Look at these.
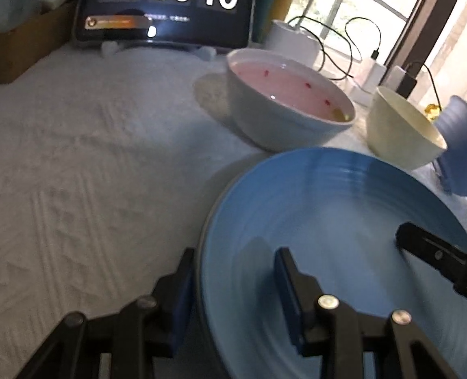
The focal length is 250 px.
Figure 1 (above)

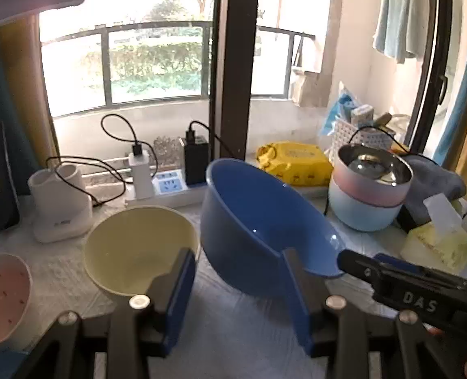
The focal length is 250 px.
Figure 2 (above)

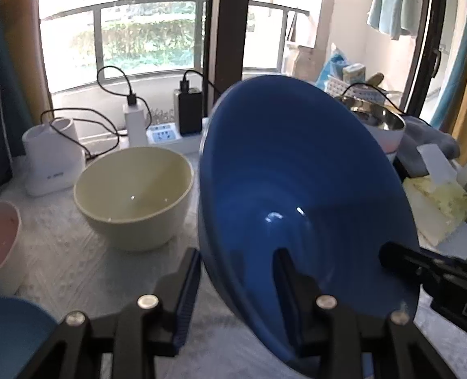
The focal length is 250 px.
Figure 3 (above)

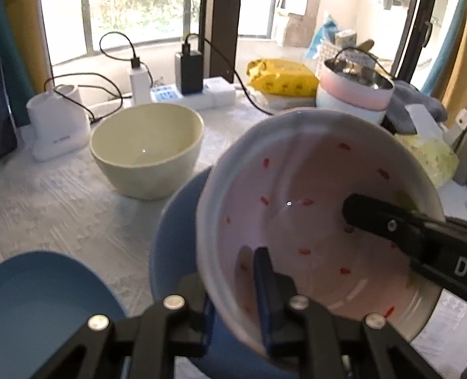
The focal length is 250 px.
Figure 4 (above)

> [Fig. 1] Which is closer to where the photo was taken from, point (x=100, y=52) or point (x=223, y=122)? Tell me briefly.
Going with point (x=223, y=122).
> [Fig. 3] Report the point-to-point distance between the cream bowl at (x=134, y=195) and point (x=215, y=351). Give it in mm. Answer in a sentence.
I get 187 millimeters.
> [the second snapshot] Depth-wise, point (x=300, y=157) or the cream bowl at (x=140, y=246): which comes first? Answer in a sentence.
The cream bowl at (x=140, y=246) sits closer.
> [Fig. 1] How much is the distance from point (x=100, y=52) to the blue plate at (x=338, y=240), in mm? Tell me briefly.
Somewhere around 328 millimeters.
